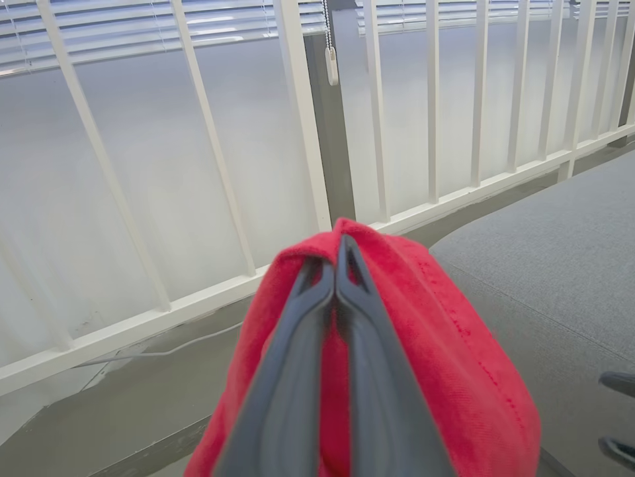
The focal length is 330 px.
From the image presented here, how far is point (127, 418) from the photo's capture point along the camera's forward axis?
0.695 meters

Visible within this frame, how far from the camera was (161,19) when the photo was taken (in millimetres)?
542

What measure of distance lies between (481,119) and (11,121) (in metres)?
1.180

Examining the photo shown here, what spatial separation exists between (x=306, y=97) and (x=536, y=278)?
1.804 feet

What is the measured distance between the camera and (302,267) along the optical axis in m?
0.089

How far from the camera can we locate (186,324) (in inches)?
38.07

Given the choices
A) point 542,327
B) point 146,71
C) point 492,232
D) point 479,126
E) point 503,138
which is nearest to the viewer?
point 542,327

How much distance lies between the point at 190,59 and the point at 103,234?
0.512 metres

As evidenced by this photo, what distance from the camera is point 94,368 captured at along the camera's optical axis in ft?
2.707

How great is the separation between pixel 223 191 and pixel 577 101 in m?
1.335

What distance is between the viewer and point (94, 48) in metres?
0.517

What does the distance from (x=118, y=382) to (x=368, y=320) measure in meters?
0.936

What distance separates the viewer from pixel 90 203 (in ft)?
2.552

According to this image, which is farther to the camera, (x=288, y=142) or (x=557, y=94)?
(x=557, y=94)

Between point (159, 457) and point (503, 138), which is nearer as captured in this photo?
point (159, 457)

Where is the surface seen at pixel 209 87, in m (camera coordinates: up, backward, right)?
(0.384, -0.804, -0.274)

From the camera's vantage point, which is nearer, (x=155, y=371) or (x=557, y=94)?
(x=155, y=371)

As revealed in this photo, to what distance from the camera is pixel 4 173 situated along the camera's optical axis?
0.673 m

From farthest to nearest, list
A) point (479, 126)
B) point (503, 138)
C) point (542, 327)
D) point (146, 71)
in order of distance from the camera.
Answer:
1. point (503, 138)
2. point (479, 126)
3. point (146, 71)
4. point (542, 327)

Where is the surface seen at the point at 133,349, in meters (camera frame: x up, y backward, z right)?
(-0.308, -0.899, -0.511)

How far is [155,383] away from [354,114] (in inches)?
35.68

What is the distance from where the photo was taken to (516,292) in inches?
19.60

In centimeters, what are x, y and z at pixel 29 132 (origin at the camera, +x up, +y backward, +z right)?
(22.9, -67.2, -62.2)
